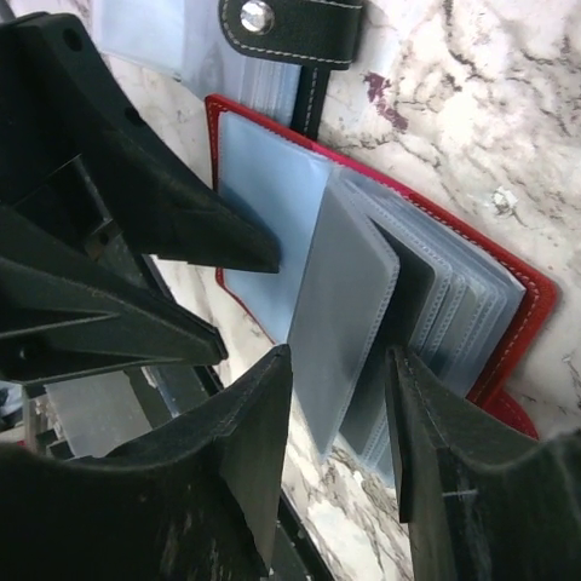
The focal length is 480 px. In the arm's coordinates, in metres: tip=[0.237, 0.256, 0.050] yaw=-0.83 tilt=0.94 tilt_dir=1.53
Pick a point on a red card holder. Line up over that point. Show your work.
Red card holder: pixel (540, 299)
Spot straight below the gripper: (355, 350)
Gap right in the image ≈ 0.049 m
Gap up in the image ≈ 0.021 m
Image right, in the arm's axes = (cos(yaw), sin(yaw)) = (cos(-0.83), sin(-0.83)) = (0.675, -0.738)
Image up, in the arm's axes = (-sin(yaw), cos(yaw)) = (0.738, 0.675)
Move = gap right · image right + gap up · image up = 0.049 · (0.675, -0.738) + 0.021 · (0.738, 0.675) = (0.049, -0.022) m
New position = tip + move = (0.237, 0.256) + (0.049, -0.022) = (0.286, 0.234) m
Distance to move = √(0.049² + (-0.022)²) = 0.054 m
Lined up before moving (within 0.02 m)? 0.054 ≥ 0.02, so no
